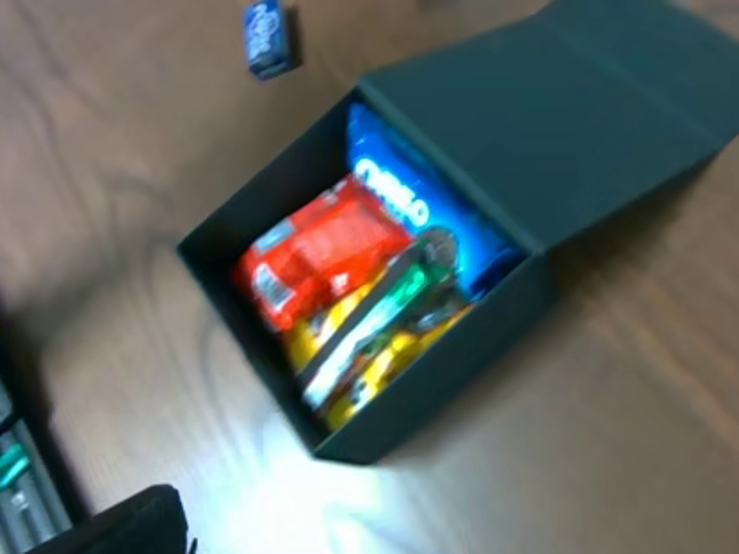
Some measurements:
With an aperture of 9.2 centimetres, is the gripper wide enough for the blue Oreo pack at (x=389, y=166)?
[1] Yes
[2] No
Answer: 1
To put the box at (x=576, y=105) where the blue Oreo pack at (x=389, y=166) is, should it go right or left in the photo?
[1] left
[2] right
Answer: 1
